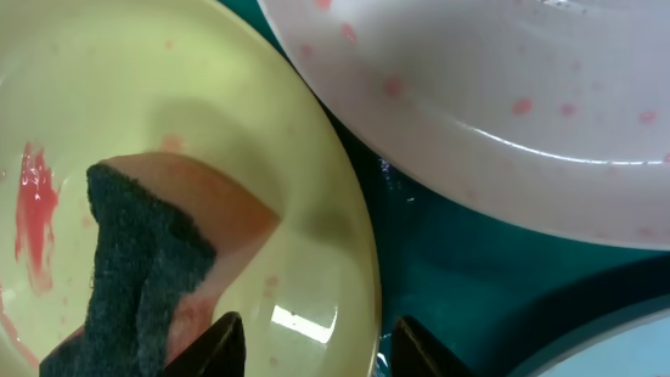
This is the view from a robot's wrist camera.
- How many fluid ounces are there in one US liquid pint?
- There are 16 US fluid ounces in one US liquid pint.
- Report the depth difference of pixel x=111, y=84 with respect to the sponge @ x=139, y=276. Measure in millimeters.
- 26 millimetres
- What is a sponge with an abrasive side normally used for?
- It is normally used for scrubbing and cleaning dishes and other surfaces.
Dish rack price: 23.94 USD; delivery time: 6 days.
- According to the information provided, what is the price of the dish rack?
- 23.94 USD
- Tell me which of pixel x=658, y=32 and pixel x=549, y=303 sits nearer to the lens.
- Pixel x=658, y=32
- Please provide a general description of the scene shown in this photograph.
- The photograph shows a close view of several pieces of rounded dishware, including a pale yellow one and a white one, resting on a dark teal surface. Red marks are spattered on the dishware, and a two-tone sponge rests on the yellow piece. The dark tips of a gripper are visible at the bottom edge.
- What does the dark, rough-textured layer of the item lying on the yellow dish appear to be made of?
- It appears to be made of a coarse, fibrous scouring material.
